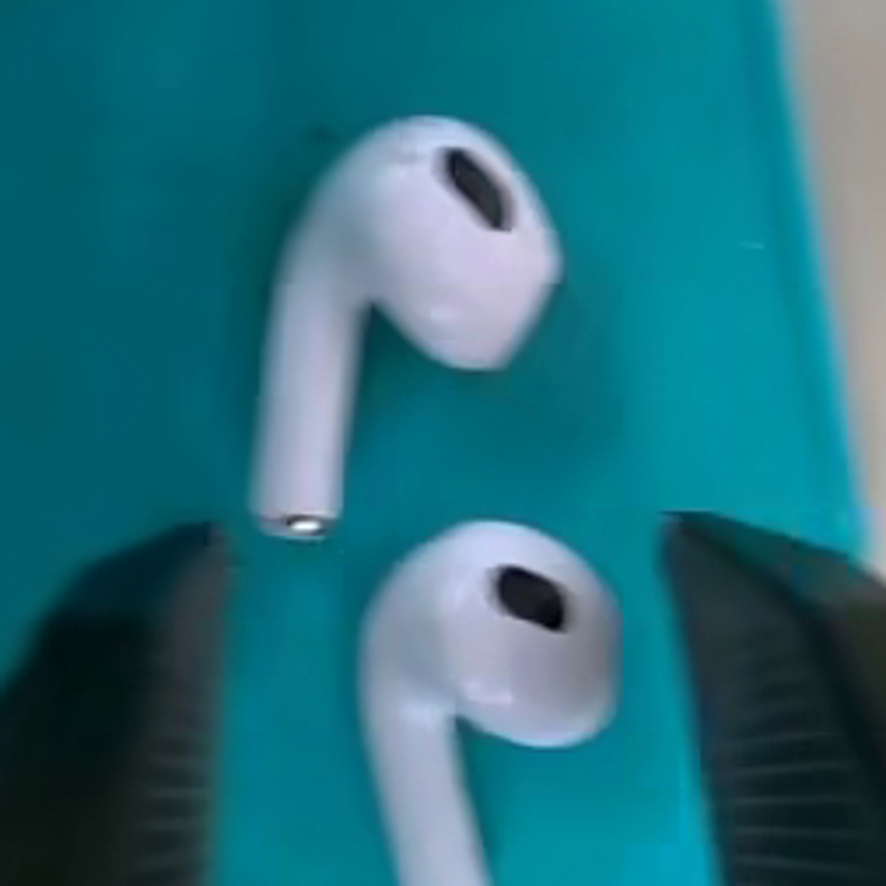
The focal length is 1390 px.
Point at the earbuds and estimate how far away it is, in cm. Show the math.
Location: (478, 660)
Edge pixels: (388, 838), (559, 541)
Span in the image = sqrt((559 - 388)^2 + (838 - 541)^2) = 343 px
True span: about 2.8 cm
Distance from the camera = focal length * true span / span in the image = 1390 * 2.8 / 343 = 11.3 cm
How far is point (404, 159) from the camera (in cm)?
10.5
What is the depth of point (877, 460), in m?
0.122
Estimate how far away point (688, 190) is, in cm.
11.7
